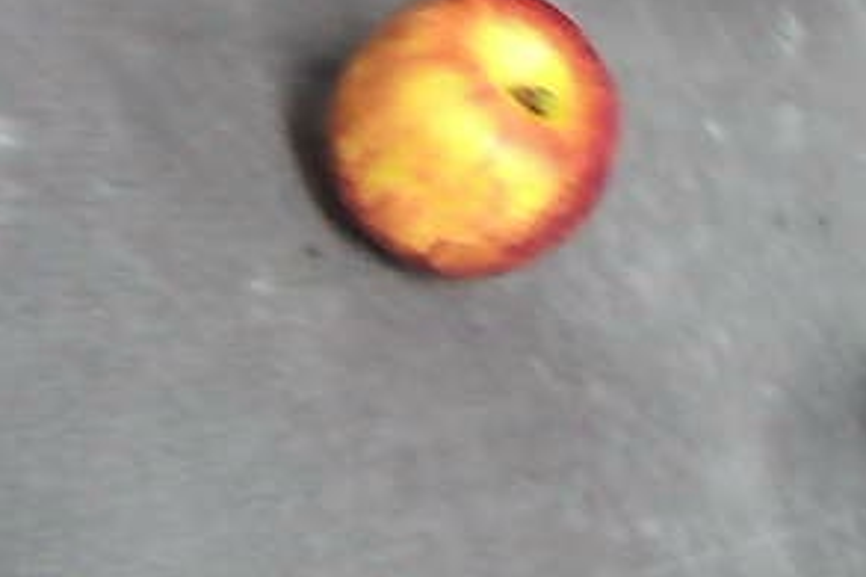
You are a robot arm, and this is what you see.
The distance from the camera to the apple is 330 mm.
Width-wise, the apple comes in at 78 mm.
